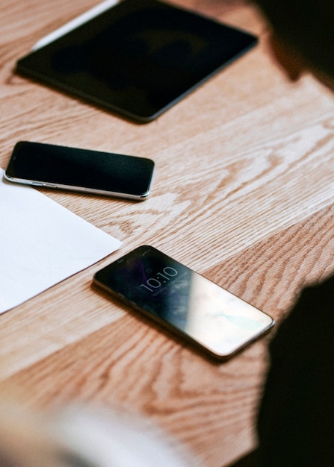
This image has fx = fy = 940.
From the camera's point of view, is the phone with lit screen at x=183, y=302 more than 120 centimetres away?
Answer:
no
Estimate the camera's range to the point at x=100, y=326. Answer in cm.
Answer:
75.0 centimetres
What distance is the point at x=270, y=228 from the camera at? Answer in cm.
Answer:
85.3 centimetres
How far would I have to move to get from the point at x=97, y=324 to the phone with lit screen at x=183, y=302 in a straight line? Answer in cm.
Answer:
7.1 centimetres
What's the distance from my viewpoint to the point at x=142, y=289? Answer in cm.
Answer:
76.5 centimetres
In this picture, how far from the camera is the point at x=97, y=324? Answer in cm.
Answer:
75.2 centimetres
